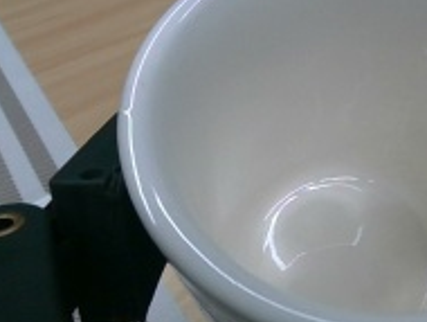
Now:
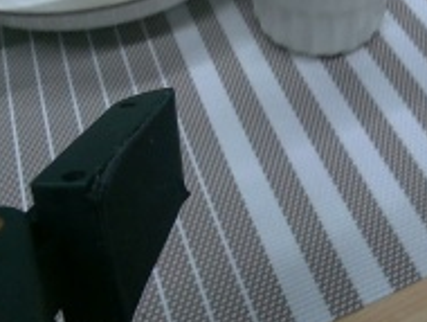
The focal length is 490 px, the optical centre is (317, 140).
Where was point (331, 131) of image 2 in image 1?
out of view
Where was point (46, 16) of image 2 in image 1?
out of view
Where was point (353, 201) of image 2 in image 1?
out of view
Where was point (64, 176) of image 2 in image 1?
on the gripper
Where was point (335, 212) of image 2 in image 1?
out of view
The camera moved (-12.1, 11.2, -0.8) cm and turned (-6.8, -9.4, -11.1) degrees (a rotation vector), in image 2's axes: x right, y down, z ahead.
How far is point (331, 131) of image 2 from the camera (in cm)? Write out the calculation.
Match in image 1: out of view, so can't triangulate
Depth ≈ 20.2 cm
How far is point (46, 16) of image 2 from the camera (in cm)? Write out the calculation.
Match in image 1: out of view, so can't triangulate
Depth ≈ 19.9 cm
